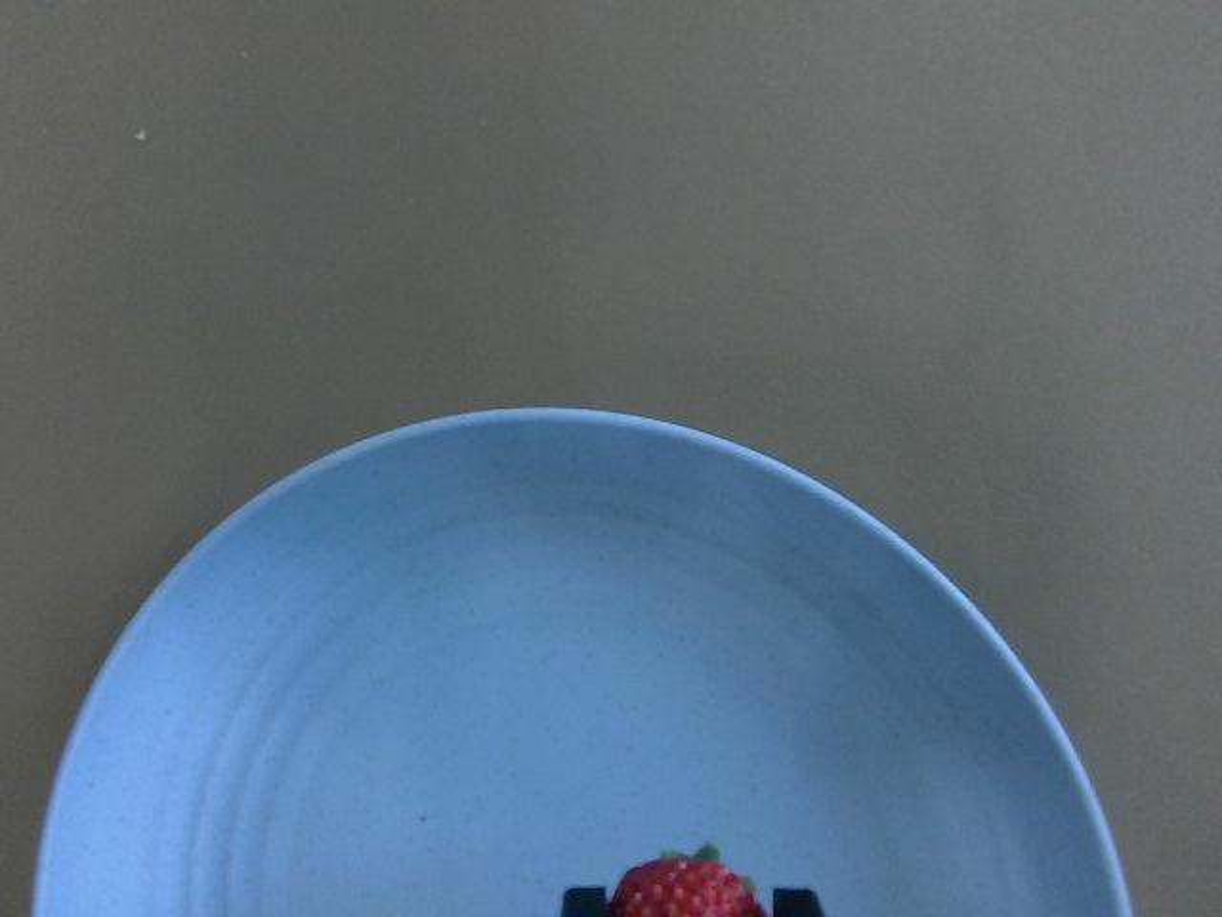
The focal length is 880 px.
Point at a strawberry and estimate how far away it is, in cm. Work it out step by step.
Location: (673, 887)
Edge pixels: (621, 880), (745, 880)
Size in the image = 745 - 621 = 124 px
True size ≈ 1.9 cm
Distance from the camera = focal length · true size / size in the image = 880 · 1.9 / 124 = 13.5 cm
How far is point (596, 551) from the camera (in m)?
0.204
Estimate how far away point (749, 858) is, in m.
0.197
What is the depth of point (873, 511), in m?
0.199
